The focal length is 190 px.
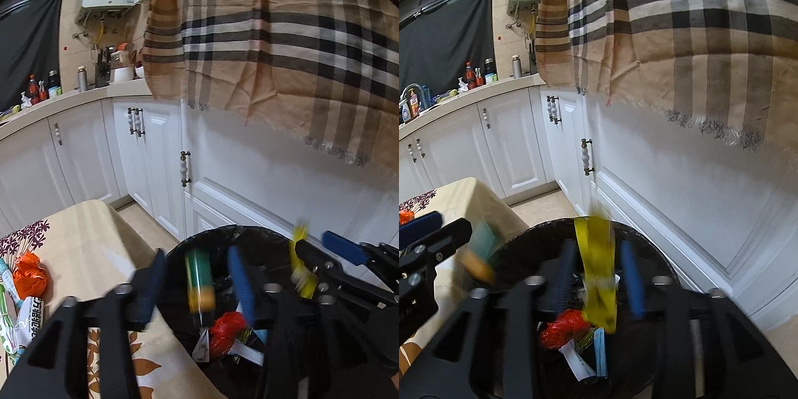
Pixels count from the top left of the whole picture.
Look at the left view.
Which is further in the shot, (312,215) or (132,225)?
(132,225)

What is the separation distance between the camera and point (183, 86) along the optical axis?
376 mm

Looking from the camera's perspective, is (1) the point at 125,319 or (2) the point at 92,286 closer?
(1) the point at 125,319

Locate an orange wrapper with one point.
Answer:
[30,276]

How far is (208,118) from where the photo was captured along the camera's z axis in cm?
43.1

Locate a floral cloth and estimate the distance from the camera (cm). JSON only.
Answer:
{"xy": [93, 227], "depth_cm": 21.1}

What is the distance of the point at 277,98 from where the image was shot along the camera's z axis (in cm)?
23.9

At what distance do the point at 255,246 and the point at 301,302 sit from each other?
260mm

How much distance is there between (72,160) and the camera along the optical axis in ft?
2.660

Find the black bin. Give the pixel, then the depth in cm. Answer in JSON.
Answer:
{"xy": [255, 242], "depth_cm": 31.7}

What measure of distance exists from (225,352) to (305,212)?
303 mm

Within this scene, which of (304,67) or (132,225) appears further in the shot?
(132,225)

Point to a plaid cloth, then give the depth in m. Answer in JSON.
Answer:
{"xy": [317, 67], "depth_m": 0.169}

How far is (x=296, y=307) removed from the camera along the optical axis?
0.064m

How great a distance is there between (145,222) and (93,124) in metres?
0.639

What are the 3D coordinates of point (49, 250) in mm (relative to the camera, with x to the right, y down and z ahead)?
(-190, 63, 175)

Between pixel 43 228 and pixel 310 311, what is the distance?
1.032ft

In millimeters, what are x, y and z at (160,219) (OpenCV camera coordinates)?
(-197, 101, 932)

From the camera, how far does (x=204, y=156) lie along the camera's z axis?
50.1 centimetres

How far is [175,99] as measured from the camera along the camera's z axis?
0.486 metres

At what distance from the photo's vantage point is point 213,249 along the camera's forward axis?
0.322 meters
